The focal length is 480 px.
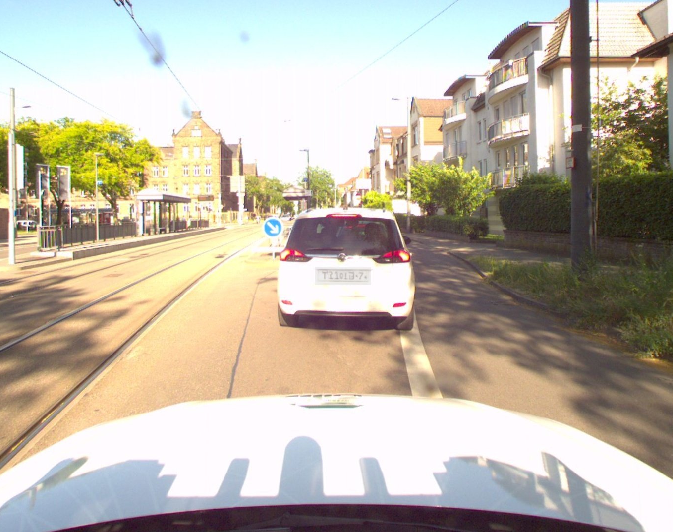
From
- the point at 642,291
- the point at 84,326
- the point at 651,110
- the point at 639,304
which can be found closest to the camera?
the point at 639,304

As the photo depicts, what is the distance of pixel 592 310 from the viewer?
6647 millimetres

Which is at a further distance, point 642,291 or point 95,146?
point 95,146

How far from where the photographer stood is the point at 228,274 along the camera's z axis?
1253cm

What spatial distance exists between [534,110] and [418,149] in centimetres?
2606

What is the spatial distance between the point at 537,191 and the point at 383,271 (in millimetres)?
12484

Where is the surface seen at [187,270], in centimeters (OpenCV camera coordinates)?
(-422, 10, 1343)

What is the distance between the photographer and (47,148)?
1948 inches

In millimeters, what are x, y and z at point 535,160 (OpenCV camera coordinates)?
(10332, -5498, 24991)

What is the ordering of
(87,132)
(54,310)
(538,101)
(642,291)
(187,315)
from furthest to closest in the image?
(87,132) → (538,101) → (54,310) → (187,315) → (642,291)

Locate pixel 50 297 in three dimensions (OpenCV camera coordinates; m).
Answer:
(-5.64, 0.58, 9.35)

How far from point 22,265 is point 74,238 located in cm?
790

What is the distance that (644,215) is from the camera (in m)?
11.5

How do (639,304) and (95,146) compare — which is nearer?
(639,304)

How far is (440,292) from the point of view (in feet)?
32.1

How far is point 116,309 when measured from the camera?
8032mm

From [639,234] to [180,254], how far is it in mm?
15419

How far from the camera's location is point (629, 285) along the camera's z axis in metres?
6.23

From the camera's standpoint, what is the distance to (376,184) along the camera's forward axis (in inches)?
2786

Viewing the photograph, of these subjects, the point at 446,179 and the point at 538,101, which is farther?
the point at 446,179

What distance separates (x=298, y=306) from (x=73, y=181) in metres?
50.7

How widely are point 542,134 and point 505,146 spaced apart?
3.88m

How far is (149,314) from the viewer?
7.59 metres
